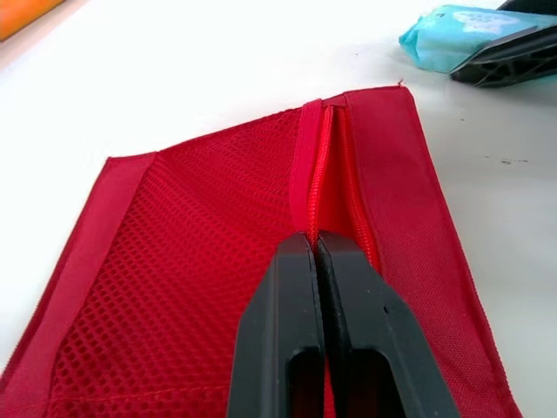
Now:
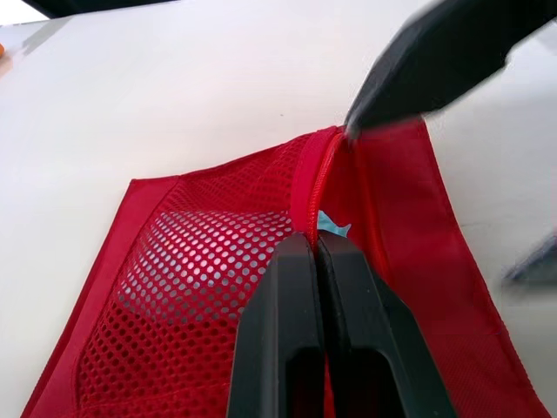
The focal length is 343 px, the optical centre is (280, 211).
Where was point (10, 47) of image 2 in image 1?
out of view
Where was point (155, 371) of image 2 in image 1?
moved
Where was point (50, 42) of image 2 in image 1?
out of view
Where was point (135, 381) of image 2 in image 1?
moved
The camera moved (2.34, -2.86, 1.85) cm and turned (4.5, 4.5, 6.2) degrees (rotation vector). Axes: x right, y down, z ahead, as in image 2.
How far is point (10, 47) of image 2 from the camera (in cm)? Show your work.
In image 1: out of view, so can't triangulate
Estimated depth ~ 45.5 cm
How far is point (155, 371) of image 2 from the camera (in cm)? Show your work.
In image 1: it moved, so can't triangulate
Estimated depth ~ 11.5 cm
